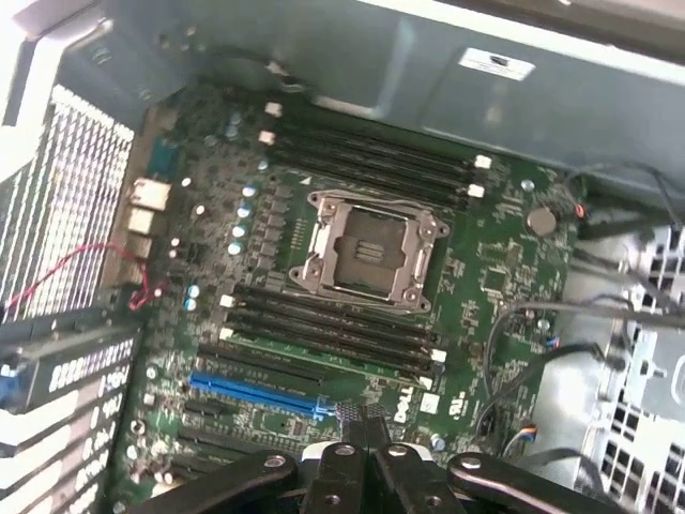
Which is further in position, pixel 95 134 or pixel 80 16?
pixel 95 134

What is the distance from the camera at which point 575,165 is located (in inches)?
11.39

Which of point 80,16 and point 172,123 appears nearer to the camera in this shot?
point 80,16

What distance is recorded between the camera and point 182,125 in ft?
0.98

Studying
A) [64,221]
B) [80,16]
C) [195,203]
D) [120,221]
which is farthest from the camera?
[195,203]

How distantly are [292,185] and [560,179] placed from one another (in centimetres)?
19.4

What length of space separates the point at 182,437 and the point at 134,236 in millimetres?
143

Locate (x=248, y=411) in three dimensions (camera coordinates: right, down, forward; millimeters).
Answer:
(-66, 107, 301)

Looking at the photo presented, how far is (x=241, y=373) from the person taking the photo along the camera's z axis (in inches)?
11.81

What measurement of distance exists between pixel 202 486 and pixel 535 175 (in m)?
0.30

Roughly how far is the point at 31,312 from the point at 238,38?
178mm

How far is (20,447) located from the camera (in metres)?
0.20

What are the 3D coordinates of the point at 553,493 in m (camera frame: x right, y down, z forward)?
(0.042, 0.045, 0.082)

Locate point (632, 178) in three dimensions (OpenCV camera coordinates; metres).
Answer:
(0.196, -0.056, 0.281)

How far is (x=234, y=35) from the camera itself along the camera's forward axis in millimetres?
228

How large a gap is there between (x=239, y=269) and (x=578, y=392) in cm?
27.0

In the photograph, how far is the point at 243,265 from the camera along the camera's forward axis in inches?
11.83

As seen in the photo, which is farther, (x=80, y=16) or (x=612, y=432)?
(x=612, y=432)

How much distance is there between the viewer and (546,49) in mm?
157

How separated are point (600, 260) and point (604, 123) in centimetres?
13.7

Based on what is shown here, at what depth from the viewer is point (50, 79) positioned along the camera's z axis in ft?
0.55

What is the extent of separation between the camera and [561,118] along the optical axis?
0.23 m

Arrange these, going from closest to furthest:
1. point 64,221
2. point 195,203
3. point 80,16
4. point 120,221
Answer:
point 80,16 → point 64,221 → point 120,221 → point 195,203
